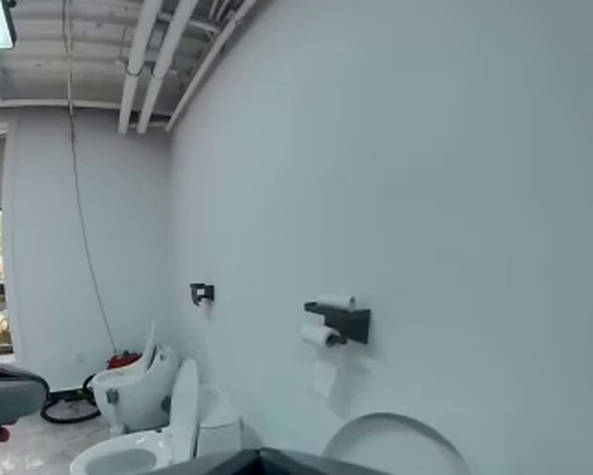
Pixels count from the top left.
* **the spot at pixel (61, 162) depth (from camera) (m):** 2.11
* **the spot at pixel (185, 266) z-depth (m):** 2.11
* **foreground pick, the spot at pixel (69, 398) vs the spot at pixel (113, 389):** spot at pixel (113, 389)
* **the spot at pixel (43, 317) observed depth (m):** 1.80
* **the spot at pixel (369, 448) observed depth (m):** 0.44
* **the spot at pixel (139, 404) z-depth (m):** 1.46
